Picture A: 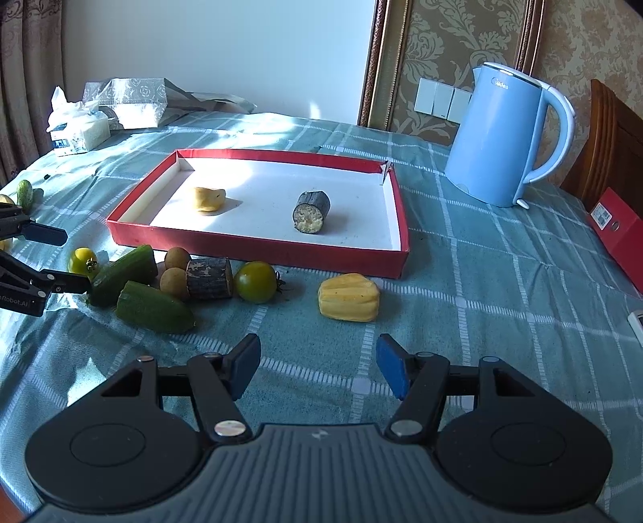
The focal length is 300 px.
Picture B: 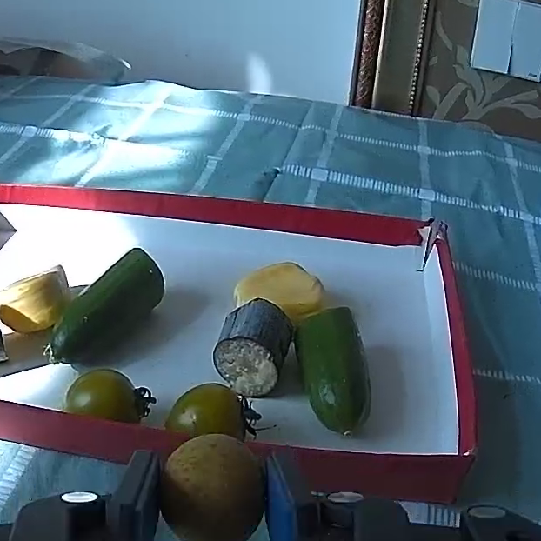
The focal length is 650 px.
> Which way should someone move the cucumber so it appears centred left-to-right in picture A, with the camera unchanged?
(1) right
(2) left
(1)
